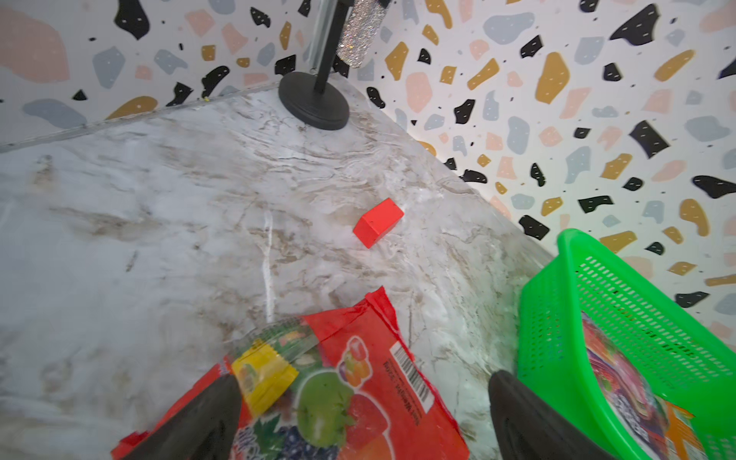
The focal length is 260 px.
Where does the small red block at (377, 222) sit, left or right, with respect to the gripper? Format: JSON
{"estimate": "right"}
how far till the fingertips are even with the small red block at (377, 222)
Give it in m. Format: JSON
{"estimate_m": 0.198}
